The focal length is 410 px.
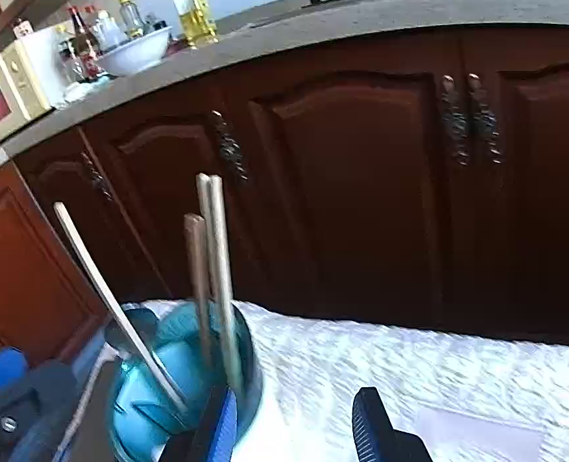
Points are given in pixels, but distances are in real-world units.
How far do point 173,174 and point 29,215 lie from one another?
1.953 ft

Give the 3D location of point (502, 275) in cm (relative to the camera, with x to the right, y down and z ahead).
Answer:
(40.1, 6.9, 67.6)

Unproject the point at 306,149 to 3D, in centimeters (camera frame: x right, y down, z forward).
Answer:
(3.7, -14.1, 69.9)

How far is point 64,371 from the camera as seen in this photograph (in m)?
0.145

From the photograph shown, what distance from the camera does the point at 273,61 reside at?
0.614 m

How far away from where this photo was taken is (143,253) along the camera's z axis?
105.3 cm

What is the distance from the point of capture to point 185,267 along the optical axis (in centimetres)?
102.4

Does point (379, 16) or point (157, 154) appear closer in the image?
point (379, 16)

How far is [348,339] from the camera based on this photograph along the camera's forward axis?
0.322 meters

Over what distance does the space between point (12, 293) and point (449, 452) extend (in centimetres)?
121.8

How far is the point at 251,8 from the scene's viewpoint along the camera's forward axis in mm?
1109

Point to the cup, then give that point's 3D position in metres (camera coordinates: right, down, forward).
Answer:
(144, 396), at (-0.105, 0.120, 0.273)

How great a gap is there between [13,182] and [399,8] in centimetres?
111.5

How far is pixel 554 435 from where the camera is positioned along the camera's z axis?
0.215 m

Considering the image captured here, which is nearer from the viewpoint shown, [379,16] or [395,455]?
[395,455]

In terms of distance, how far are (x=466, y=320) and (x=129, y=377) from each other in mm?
709

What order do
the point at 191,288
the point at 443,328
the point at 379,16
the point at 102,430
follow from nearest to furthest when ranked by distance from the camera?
the point at 102,430 → the point at 379,16 → the point at 443,328 → the point at 191,288

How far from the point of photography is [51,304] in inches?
45.33
